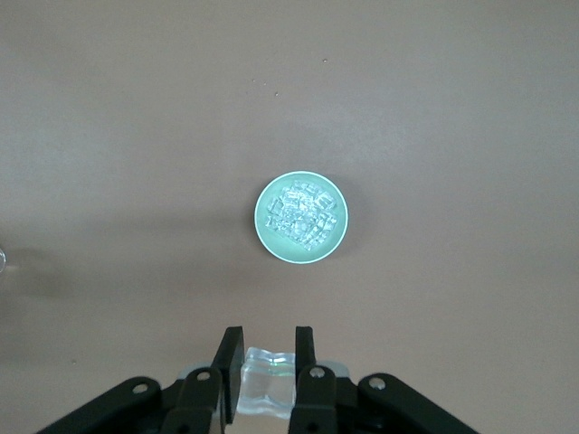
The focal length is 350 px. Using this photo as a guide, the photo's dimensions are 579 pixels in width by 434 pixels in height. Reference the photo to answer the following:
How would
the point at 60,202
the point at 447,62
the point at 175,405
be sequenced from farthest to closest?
the point at 60,202
the point at 447,62
the point at 175,405

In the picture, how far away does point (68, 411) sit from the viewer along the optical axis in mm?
609

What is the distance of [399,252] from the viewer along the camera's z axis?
56.3cm

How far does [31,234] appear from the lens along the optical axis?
56.4 centimetres

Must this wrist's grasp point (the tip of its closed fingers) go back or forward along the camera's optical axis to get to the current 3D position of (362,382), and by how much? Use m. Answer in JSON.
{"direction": "back", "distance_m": 0.054}

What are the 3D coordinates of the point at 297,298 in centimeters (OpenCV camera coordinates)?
(0.9, 13.2, 57.5)

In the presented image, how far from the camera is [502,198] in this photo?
55.0cm

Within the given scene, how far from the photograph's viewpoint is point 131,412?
100 mm

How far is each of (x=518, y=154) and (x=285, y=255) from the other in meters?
0.395

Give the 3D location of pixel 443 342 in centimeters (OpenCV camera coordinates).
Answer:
(25.6, 20.8, 58.4)

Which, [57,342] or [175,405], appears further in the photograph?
[57,342]

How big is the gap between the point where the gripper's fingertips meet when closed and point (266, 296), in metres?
0.418

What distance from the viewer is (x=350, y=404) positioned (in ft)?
0.350

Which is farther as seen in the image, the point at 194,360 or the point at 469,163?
the point at 194,360

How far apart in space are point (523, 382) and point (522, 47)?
0.546 metres

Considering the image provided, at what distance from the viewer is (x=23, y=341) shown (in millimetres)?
590

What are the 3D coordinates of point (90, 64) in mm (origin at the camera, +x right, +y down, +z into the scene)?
(-305, -234, 527)

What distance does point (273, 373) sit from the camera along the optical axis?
0.545 ft

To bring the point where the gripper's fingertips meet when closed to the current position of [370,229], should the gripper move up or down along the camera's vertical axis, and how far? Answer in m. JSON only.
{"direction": "up", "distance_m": 0.043}

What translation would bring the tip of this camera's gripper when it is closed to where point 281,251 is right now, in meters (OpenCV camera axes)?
(-0.004, -0.010, 0.363)

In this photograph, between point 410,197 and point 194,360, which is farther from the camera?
point 194,360

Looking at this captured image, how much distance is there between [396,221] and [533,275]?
24.4cm

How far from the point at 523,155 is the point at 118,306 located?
2.282 feet

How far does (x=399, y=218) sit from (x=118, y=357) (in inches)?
20.71

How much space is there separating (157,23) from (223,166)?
0.765 feet

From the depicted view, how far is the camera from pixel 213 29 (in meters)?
0.519

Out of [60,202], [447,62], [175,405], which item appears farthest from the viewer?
[60,202]
